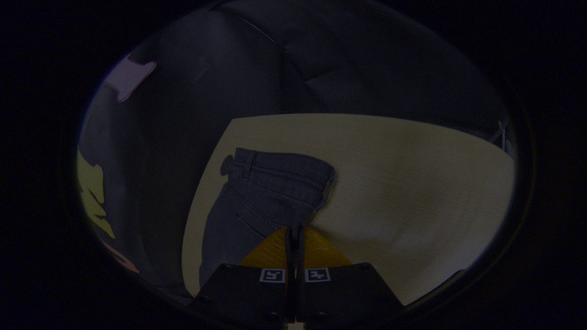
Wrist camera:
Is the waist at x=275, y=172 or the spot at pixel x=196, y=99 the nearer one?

the waist at x=275, y=172

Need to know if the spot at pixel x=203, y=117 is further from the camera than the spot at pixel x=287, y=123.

yes

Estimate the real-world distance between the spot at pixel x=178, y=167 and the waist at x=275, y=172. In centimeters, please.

approximately 40.0 cm

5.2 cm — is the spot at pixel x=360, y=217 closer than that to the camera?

no

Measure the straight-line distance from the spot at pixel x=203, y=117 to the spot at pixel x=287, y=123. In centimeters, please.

approximately 33.9 cm

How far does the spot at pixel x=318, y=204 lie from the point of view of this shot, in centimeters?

approximately 15.0 cm

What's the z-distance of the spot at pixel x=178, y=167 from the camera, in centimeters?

approximately 37.3 cm

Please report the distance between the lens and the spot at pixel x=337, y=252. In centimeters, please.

approximately 8.8 cm

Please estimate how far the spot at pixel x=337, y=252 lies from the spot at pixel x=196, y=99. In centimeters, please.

approximately 54.8 cm

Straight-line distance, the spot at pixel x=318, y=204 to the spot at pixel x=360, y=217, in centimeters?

approximately 4.7 cm

